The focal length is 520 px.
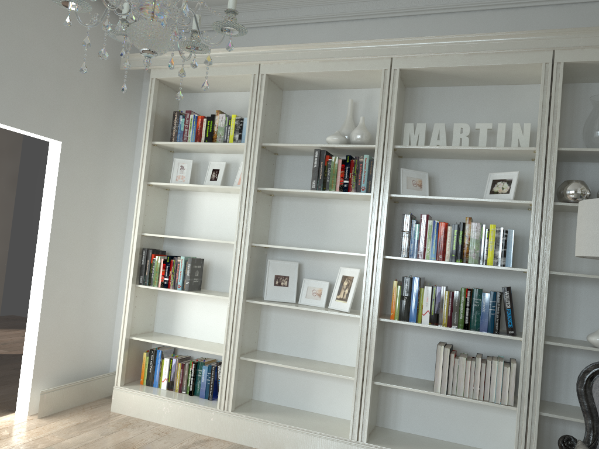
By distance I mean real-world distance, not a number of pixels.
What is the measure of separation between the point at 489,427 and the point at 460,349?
1.70 ft

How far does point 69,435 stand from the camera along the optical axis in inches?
136

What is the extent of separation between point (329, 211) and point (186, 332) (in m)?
1.56

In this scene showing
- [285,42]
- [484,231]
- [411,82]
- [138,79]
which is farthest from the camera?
[138,79]

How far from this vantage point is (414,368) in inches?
141

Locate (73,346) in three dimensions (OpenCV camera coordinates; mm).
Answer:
(-1780, 965, 4085)

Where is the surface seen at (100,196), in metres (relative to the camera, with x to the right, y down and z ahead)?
(-1.63, -0.23, 4.25)

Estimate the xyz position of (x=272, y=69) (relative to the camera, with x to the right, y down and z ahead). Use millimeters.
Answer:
(-197, -1125, 3758)

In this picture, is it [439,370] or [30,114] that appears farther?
[30,114]

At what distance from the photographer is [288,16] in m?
4.13

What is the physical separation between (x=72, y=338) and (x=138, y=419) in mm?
829

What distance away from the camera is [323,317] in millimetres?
3854

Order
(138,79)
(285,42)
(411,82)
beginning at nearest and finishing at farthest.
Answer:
(411,82), (285,42), (138,79)

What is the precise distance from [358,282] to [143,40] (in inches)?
98.7

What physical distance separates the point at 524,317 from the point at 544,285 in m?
0.22

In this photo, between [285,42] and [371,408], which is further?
[285,42]

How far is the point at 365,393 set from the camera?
3.32m

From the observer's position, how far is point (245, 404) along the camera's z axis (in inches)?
151

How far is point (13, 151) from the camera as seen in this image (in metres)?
5.30

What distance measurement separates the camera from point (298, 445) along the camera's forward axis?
3436mm

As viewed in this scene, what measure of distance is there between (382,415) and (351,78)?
239 centimetres

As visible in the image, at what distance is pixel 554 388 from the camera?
3270 mm

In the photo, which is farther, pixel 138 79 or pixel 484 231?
pixel 138 79
